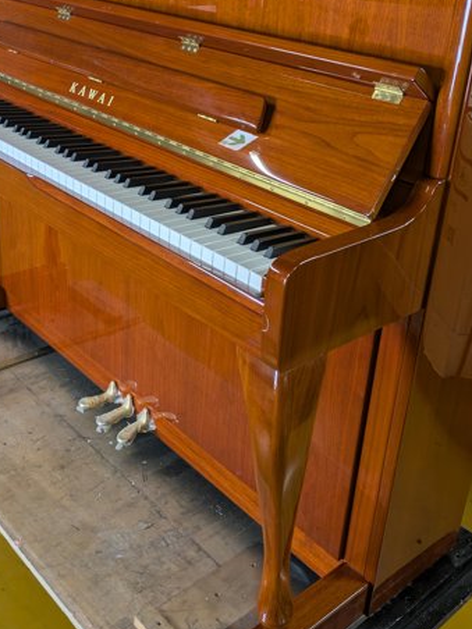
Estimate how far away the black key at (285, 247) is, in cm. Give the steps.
Edges: (263, 255), (306, 236)
Physical span ≈ 6.2 cm
Span in the image = √((306 - 263)² + (255 - 236)²) = 47 px
Focal length ≈ 720 px
Distance from the camera = focal length × physical span / span in the image = 720 × 6.2 / 47 = 95.0 cm
